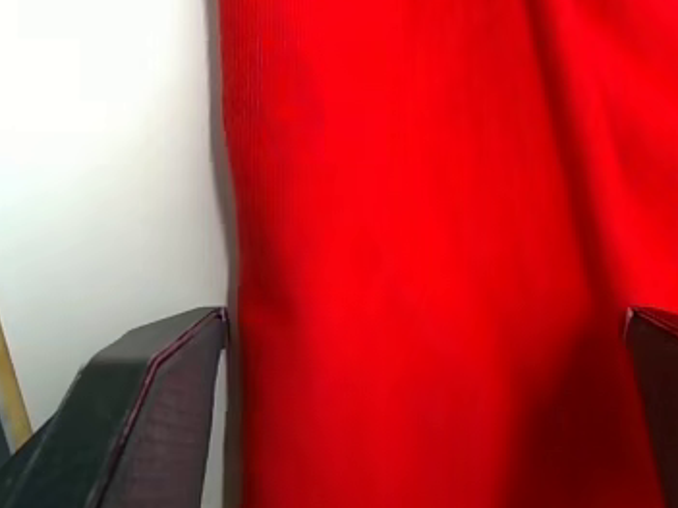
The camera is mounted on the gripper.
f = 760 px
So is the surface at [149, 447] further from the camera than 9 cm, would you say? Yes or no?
No.
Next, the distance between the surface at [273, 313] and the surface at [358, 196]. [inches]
0.8
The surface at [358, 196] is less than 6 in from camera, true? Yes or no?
Yes.
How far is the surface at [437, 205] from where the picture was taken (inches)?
4.2
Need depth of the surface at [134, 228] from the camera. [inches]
4.2
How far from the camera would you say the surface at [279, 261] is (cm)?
10.0
